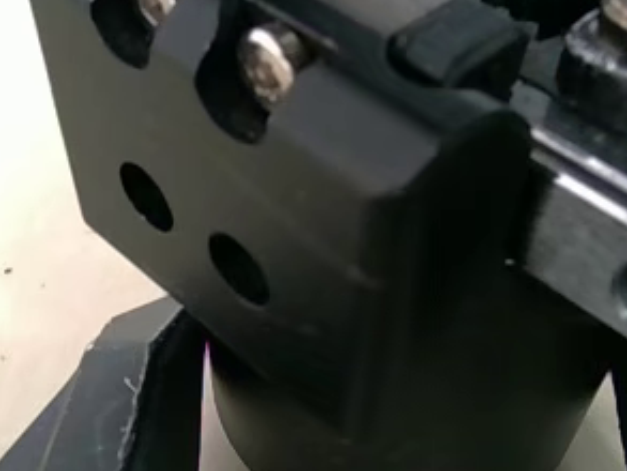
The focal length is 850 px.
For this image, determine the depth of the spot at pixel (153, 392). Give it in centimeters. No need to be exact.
7 centimeters
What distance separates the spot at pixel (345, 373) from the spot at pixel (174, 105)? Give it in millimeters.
23 millimeters
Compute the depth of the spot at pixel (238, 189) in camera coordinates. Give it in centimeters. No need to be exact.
6 centimeters
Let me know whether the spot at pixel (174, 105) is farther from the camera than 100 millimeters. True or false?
false
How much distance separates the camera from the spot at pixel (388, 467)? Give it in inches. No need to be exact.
3 inches
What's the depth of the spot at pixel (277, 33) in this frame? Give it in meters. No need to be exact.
0.06 meters
